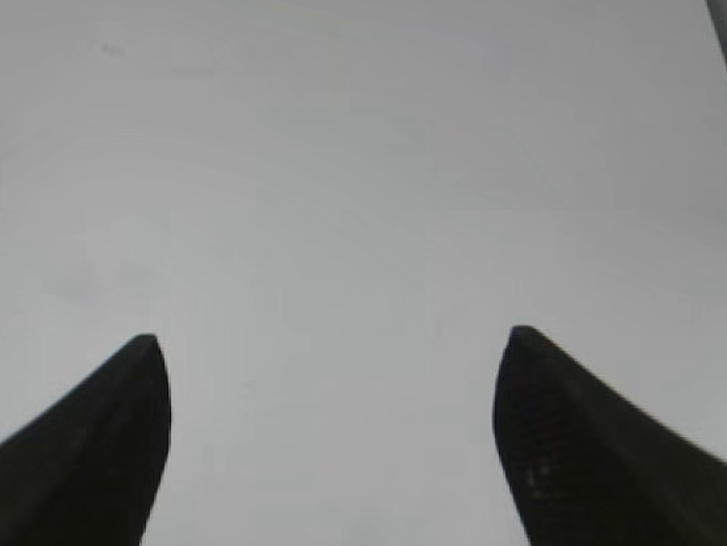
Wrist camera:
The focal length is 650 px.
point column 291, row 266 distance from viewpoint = 34 centimeters
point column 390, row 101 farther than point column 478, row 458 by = 9 centimeters
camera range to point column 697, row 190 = 39 centimeters
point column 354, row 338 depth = 33 centimeters
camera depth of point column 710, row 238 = 38 centimeters
